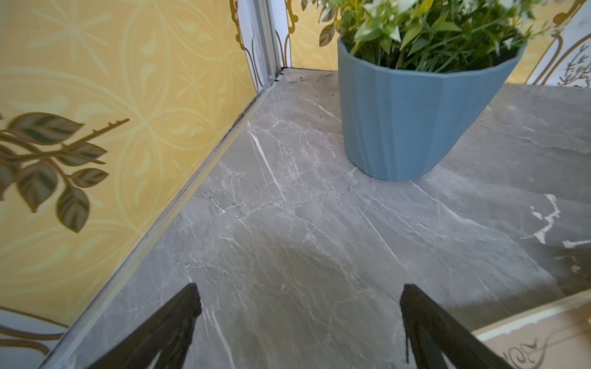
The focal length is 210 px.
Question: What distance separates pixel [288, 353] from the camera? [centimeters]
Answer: 14.7

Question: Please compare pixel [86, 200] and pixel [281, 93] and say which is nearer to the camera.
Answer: pixel [86, 200]

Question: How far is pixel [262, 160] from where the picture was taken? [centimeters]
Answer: 27.0

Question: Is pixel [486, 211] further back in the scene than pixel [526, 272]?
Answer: yes

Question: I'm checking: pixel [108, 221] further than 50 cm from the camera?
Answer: no

